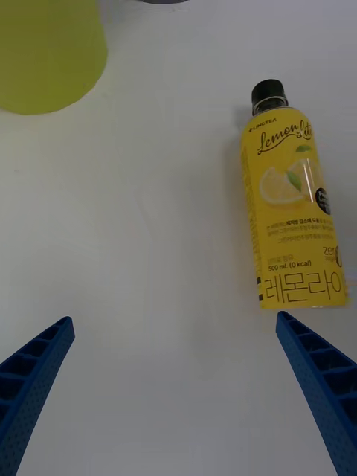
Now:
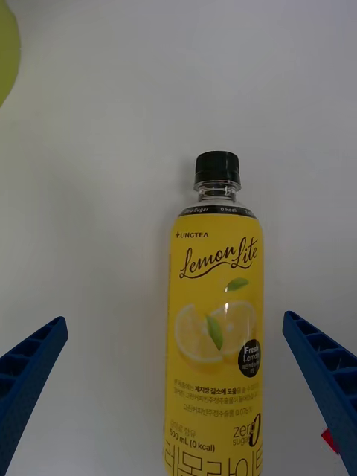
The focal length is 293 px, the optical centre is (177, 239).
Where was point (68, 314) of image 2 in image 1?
[158, 221]
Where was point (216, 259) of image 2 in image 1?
[285, 132]
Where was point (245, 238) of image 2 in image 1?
[302, 120]
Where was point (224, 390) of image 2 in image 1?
[309, 220]
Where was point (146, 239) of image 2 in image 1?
[215, 161]
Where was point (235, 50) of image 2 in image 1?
[260, 38]
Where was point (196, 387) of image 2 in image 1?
[287, 222]
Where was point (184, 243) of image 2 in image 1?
[257, 132]
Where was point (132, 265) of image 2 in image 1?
[206, 180]
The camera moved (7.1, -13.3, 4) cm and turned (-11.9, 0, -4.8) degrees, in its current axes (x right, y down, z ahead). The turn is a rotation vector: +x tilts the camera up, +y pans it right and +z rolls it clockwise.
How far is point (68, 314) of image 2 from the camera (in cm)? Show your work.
Same point in image 1: (158, 221)
Lens distortion: small
Corrected for the turn = (158, 221) rotated by (11.9, 0, 4.8) degrees = (162, 157)
Parallax in y = 157 - 314 = -157 px
Pixels from centre = 157 - 239 = -82 px
Depth = (focal length · move down - pixels from centre · move ahead) / parallax = (293 · (-13.3) - (-82) · 4) / (-157) = (-3896.9 - (-328)) / (-157) = -3568.9 / (-157) = 22.7 cm
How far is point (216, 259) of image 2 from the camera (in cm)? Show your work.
Same point in image 1: (285, 132)
Lens distortion: small
Corrected for the turn = (285, 132) rotated by (11.9, 0, 4.8) degrees = (308, 67)
Parallax in y = 67 - 259 = -192 px
Pixels from centre = 67 - 239 = -172 px
Depth = (focal length · move down - pixels from centre · move ahead) / parallax = (293 · (-13.3) - (-172) · 4) / (-192) = (-3896.9 - (-688)) / (-192) = -3208.9 / (-192) = 16.7 cm
